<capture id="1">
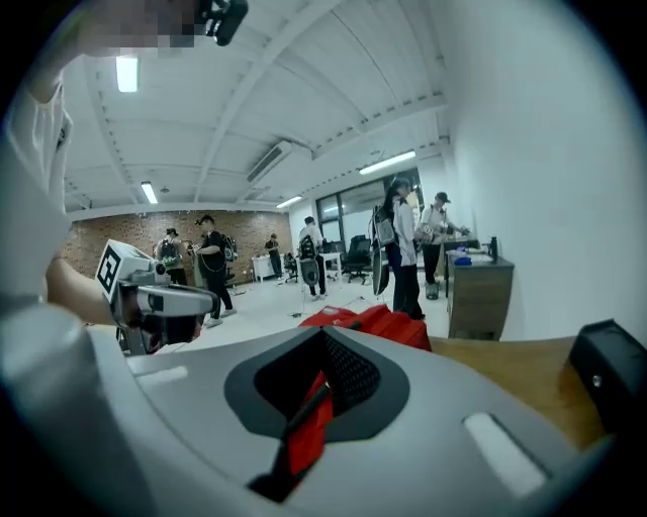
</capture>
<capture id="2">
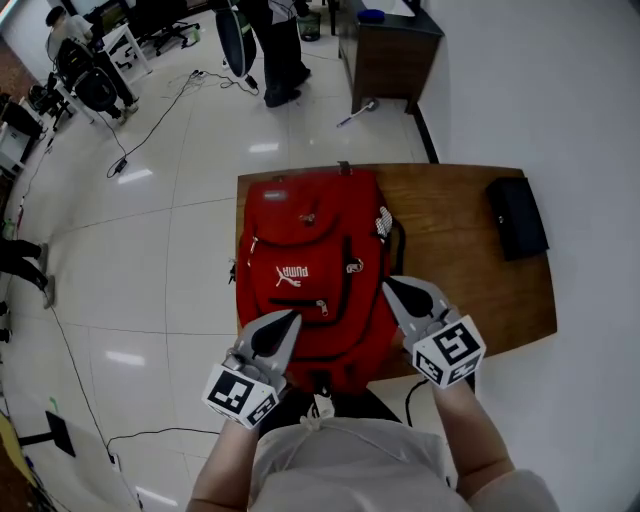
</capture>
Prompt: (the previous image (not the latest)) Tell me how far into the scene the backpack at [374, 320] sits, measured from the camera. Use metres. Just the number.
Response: 0.29

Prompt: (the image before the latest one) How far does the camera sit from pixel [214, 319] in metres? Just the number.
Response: 1.96

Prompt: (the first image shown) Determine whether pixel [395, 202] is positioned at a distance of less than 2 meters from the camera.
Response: yes

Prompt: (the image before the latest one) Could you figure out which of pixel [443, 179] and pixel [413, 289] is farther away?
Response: pixel [443, 179]

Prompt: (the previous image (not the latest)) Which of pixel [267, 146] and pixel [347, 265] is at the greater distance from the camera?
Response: pixel [347, 265]

